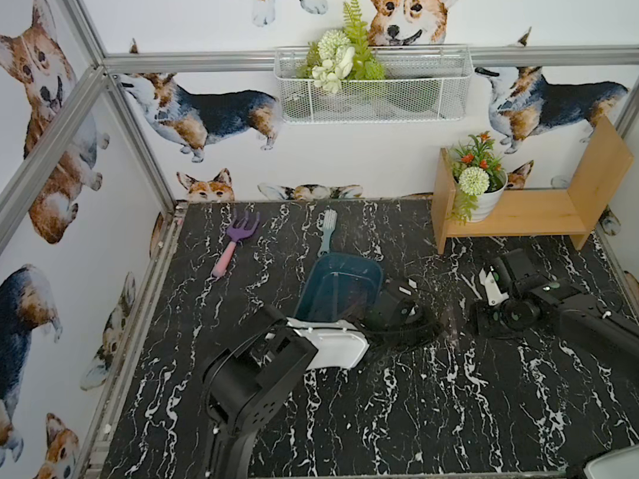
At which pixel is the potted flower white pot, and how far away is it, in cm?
(479, 177), 95.8 cm
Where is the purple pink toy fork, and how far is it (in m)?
(235, 232), 1.171 m
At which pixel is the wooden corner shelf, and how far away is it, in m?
(574, 211), 1.116 m
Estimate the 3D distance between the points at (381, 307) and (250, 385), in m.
0.300
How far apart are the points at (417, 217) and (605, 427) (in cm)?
64.0
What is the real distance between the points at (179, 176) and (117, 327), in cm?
42.6
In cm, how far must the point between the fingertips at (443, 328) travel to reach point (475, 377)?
11.9
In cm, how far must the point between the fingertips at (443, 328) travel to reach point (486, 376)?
13.2
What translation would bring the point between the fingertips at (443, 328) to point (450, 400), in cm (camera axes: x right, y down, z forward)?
0.6, 13.5, -4.4
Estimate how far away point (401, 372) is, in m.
0.925
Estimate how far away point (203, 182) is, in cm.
122.6
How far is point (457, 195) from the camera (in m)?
0.988
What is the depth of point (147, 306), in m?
1.052
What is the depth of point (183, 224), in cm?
120.6
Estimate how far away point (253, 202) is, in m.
1.255
